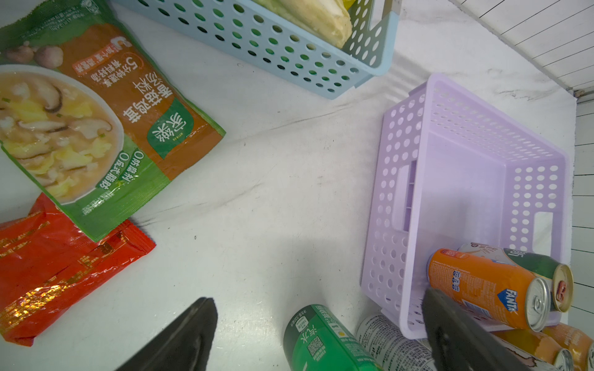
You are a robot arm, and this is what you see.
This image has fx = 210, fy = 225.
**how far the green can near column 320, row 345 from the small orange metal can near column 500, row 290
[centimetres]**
20.3

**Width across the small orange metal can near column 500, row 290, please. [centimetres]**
6.1

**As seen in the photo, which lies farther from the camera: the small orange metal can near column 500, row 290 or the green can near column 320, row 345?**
small orange metal can

